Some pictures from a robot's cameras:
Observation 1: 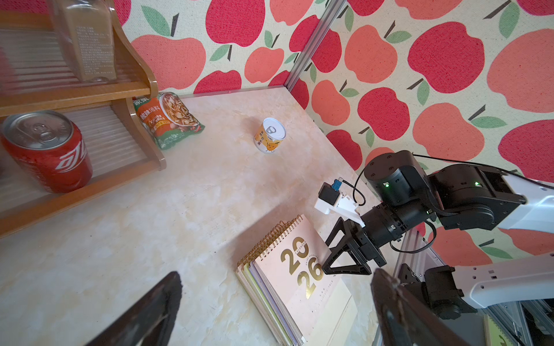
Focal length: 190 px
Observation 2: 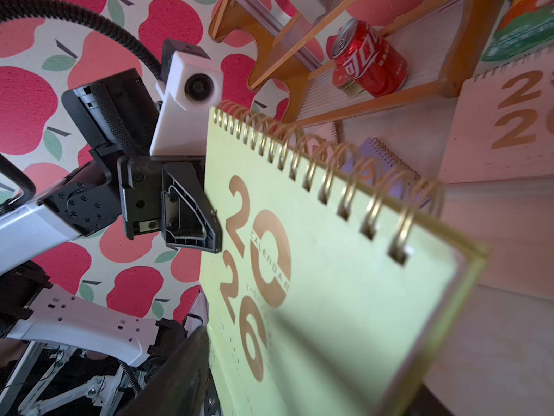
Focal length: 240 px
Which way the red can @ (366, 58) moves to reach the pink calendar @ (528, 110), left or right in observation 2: right.
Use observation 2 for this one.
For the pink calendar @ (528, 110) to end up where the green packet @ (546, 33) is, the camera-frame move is 1.2 in to the right, 2.9 in up and 0.5 in forward.
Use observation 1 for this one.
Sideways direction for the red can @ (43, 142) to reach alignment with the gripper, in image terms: right.
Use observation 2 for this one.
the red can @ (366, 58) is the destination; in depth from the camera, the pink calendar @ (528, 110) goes farther
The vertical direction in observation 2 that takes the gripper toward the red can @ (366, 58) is up.
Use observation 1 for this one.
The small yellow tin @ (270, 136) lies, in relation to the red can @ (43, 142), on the right side of it in the image.
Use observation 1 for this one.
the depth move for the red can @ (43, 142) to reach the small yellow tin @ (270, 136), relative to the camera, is farther
